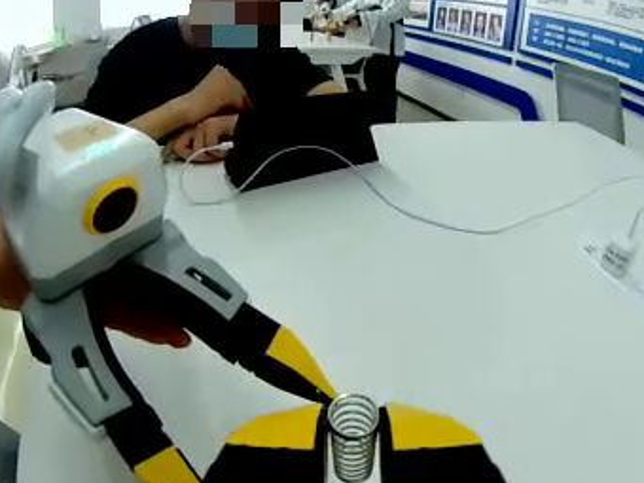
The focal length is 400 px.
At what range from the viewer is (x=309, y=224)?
0.450 metres

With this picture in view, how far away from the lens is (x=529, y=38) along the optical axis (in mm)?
2245

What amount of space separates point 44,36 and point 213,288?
472.1 cm

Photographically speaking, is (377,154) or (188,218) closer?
(188,218)

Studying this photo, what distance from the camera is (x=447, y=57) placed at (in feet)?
10.480

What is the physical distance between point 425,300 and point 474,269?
0.076m

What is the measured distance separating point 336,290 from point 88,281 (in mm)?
231

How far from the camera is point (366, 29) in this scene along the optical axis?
2233mm

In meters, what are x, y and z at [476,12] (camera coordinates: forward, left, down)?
(2.662, -1.224, -1.851)

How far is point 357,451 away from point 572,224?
0.479 metres

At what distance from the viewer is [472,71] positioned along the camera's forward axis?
2.926 meters

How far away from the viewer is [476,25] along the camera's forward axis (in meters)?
2.726

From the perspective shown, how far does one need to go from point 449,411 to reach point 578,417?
0.102m

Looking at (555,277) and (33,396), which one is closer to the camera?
(33,396)

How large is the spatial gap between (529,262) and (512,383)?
0.579ft

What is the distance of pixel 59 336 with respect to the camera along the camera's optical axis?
0.465 feet

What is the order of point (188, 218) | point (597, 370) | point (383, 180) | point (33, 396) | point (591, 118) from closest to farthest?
point (33, 396), point (597, 370), point (188, 218), point (383, 180), point (591, 118)

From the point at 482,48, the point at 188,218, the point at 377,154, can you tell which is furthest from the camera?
the point at 482,48

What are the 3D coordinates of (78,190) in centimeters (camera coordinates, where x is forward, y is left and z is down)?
(12.3, 8.8, -1.7)

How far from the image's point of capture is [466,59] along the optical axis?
296.8cm

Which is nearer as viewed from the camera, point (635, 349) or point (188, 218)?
point (635, 349)

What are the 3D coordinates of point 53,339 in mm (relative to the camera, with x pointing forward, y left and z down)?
(140, 116, 44)

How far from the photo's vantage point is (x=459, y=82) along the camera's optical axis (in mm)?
3146
